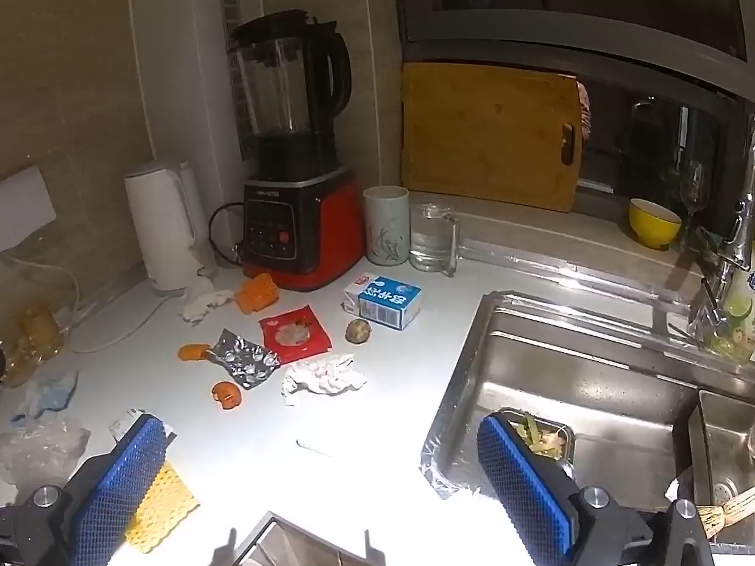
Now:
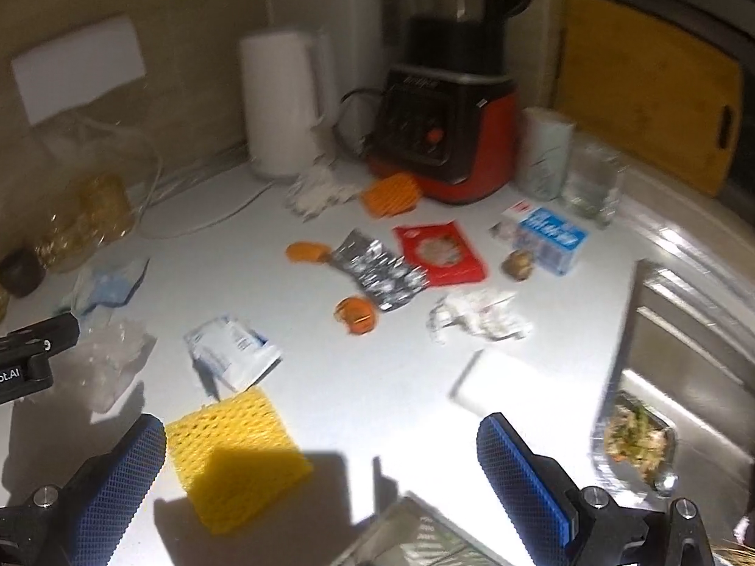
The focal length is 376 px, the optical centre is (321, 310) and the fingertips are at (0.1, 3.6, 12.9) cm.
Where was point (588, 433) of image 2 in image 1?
[420, 451]
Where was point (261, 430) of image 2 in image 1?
[163, 482]
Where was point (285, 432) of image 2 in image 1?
[181, 482]
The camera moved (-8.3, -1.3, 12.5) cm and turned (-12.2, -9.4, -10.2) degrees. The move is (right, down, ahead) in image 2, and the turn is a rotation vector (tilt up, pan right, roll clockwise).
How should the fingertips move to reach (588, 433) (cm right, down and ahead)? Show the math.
Same point in image 1: (420, 451)
Lens distortion: too large to triangulate
Depth ≈ 24.7 cm
Right of the camera ≈ 22.8 cm
Down from the camera ≈ 10.5 cm
Offset = (right, down, depth) - fingertips = (22.8, 10.5, 24.7) - (0.1, 3.6, 12.9) = (22.7, 6.9, 11.8) cm
Between the fingers? no
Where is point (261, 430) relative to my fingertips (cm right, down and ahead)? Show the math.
Same point in image 1: (163, 482)
Lens distortion: too large to triangulate
Depth ≈ 26.7 cm
Right of the camera ≈ -4.5 cm
Down from the camera ≈ 8.9 cm
Offset = (right, down, depth) - fingertips = (-4.5, 8.9, 26.7) - (0.1, 3.6, 12.9) = (-4.6, 5.3, 13.8) cm
Between the fingers? no
